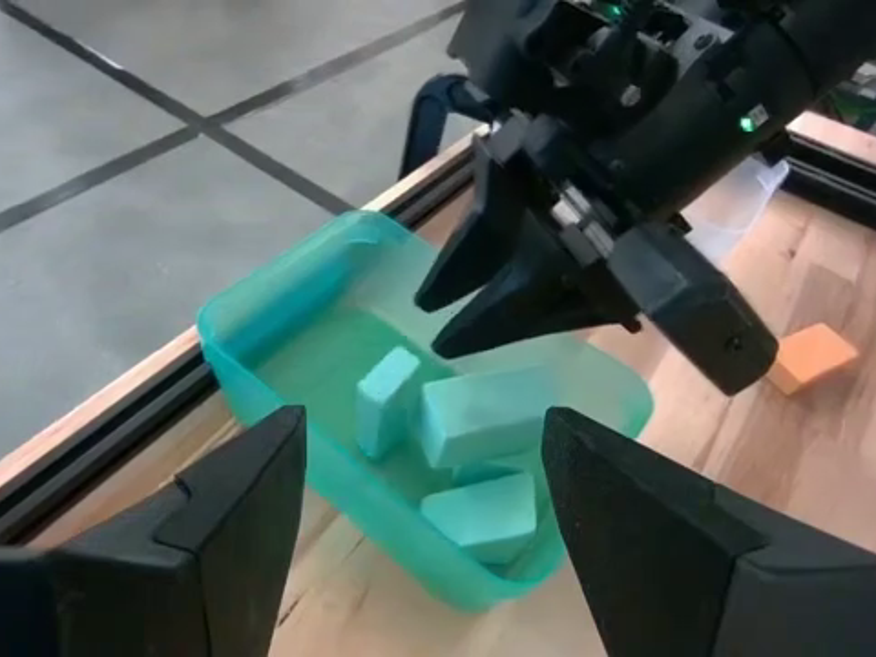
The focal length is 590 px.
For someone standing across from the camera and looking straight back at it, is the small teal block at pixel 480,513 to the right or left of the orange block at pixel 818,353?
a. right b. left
a

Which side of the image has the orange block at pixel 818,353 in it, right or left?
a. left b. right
b

